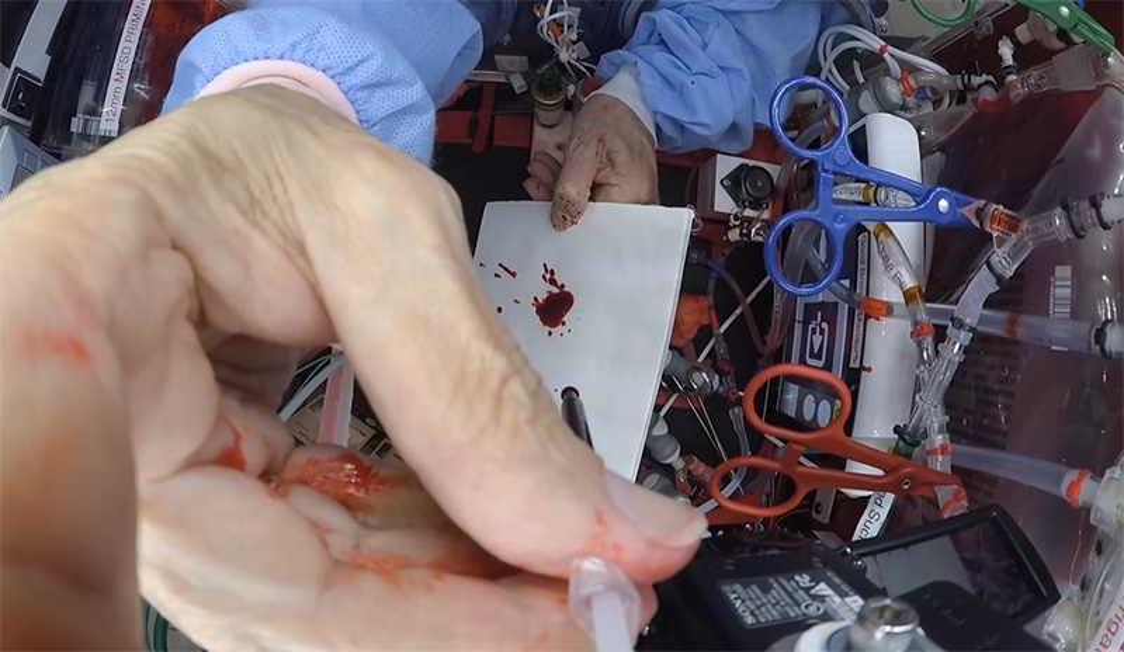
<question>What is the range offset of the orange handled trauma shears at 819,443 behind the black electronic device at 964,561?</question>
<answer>~147 millimeters</answer>
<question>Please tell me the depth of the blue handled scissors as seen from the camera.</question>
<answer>~658 millimeters</answer>
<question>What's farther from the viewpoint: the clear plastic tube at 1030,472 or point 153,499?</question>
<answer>the clear plastic tube at 1030,472</answer>
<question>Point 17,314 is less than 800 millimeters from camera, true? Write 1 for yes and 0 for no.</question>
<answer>1</answer>
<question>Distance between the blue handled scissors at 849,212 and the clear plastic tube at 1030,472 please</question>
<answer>~177 millimeters</answer>
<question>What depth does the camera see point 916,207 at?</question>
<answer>~645 millimeters</answer>
